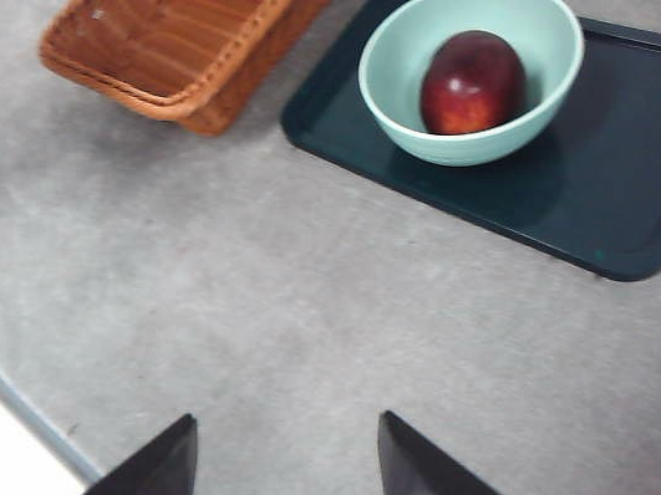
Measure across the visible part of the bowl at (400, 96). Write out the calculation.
Physical span ≈ 11.4 cm
Opposite edges: (359, 83), (573, 83)
Apparent span = 573 - 359 = 214 px
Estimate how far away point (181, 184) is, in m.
0.428
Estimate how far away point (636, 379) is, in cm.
27.8
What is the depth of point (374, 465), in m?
0.299
